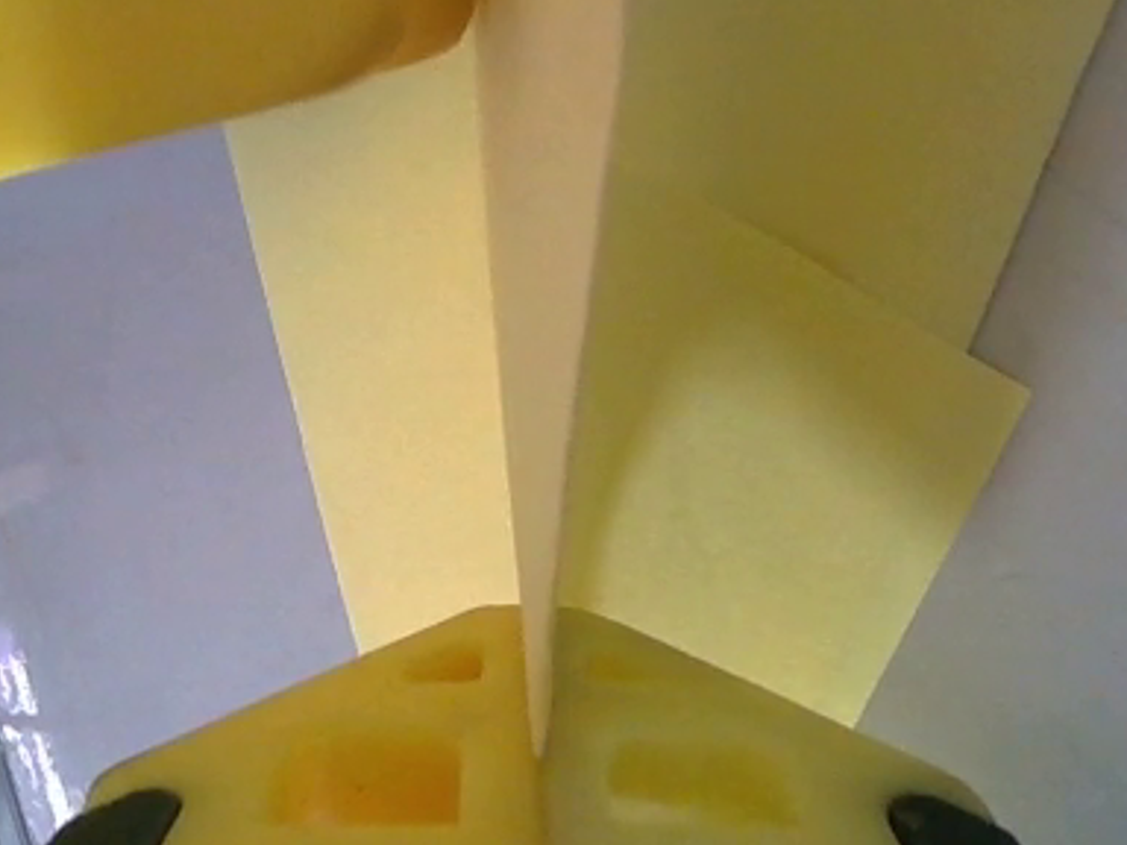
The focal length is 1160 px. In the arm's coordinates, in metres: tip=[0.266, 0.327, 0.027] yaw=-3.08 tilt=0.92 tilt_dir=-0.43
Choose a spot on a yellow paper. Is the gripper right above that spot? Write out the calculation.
Yellow paper: pixel (782, 459)
Where the gripper would land: (641, 626)
Error right in the picture ≈ 0.014 m
Error up in the picture ≈ 0.018 m
Picture right, in the arm's axes = (cos(yaw), sin(yaw)) = (cos(-3.08), sin(-3.08)) = (-0.998, -0.062)
Picture up, in the arm's axes = (-sin(yaw), cos(yaw)) = (0.062, -0.998)
Move = error right × picture right + error up × picture up = 0.014 × (-0.998, -0.062) + 0.018 × (0.062, -0.998) = (-0.013, -0.019) m
New position = tip + move = (0.266, 0.327) + (-0.013, -0.019) = (0.253, 0.308) m
Distance to move = √((-0.013)² + (-0.019)²) = 0.023 m
Lined up (within 0.02 m)? 0.023 ≥ 0.02, so no
